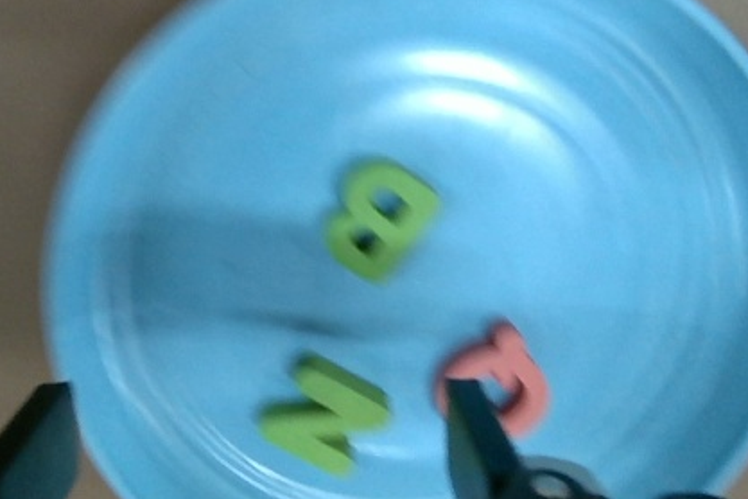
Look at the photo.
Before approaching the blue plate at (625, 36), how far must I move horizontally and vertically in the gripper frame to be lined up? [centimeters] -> Right by 9.1 cm; up by 8.6 cm
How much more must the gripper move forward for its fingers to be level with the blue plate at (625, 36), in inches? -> 0.8 in
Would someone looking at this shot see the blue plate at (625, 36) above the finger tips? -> Yes
